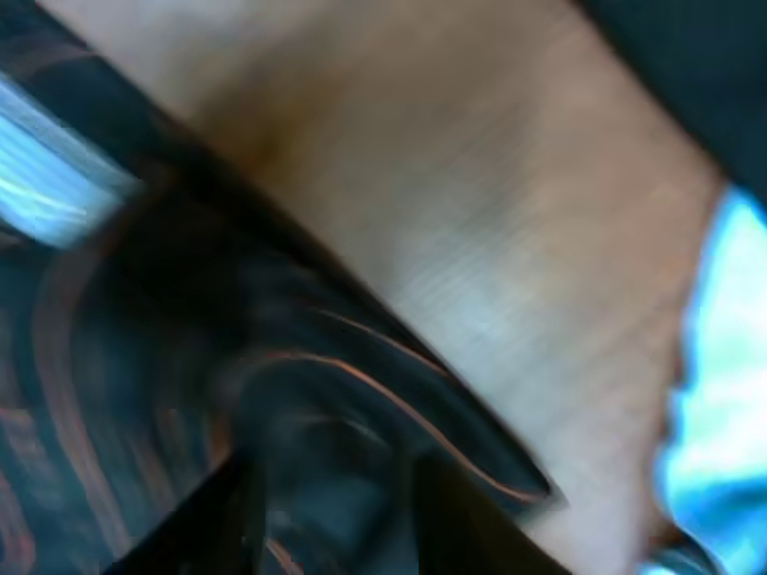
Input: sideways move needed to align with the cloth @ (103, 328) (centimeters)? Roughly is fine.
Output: 5 left
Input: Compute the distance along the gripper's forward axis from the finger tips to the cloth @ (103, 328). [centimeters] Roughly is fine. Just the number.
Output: 3
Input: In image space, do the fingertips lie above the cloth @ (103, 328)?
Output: no
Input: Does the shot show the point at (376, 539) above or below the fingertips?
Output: below
